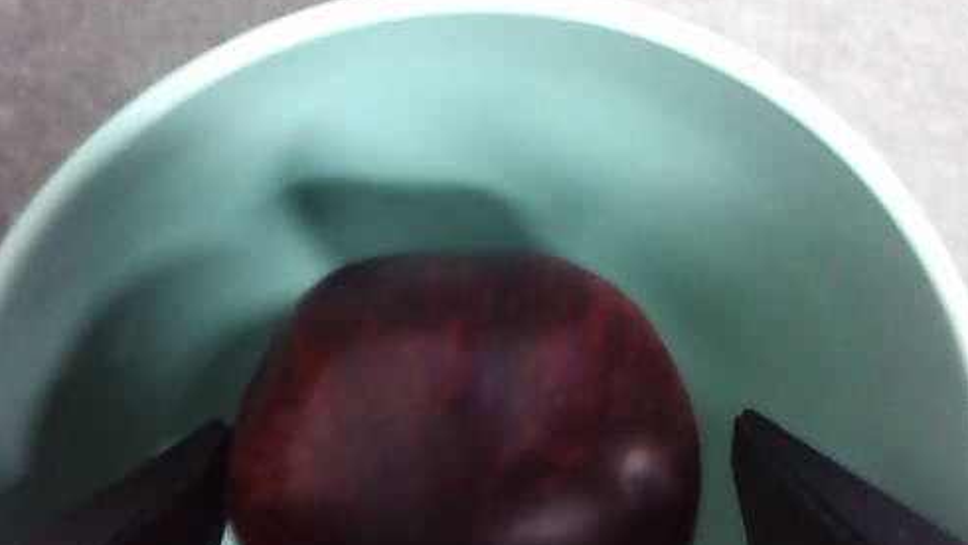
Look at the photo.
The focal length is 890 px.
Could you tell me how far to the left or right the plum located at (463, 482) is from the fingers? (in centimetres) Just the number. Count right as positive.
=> -0.3
